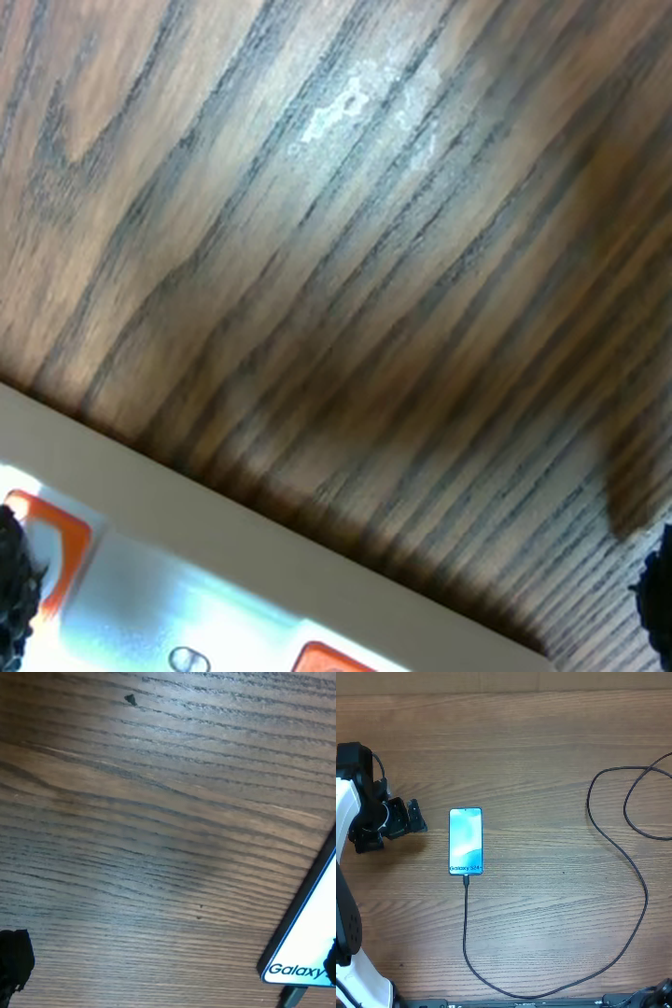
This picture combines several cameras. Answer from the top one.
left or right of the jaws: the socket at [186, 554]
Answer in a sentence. Horizontally, the socket at [186, 554] is offset from the gripper to the left.
